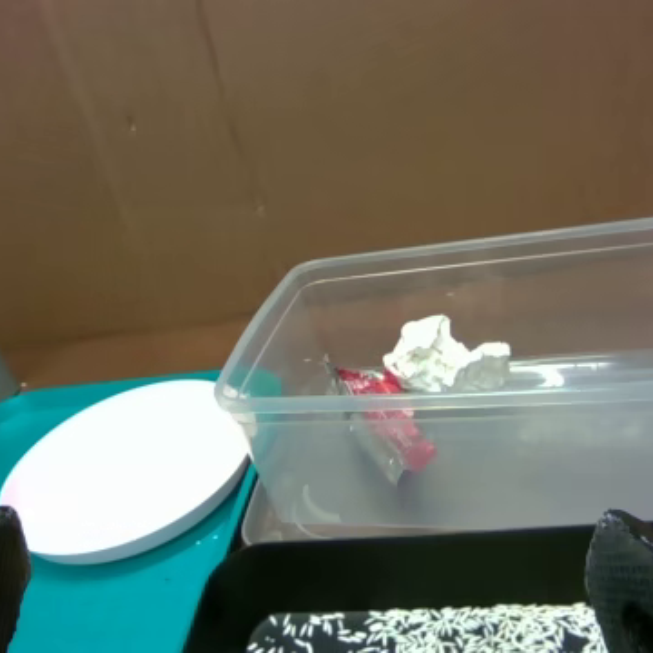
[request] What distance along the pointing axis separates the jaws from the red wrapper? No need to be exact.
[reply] 163mm
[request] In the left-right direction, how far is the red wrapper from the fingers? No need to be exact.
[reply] right 41mm
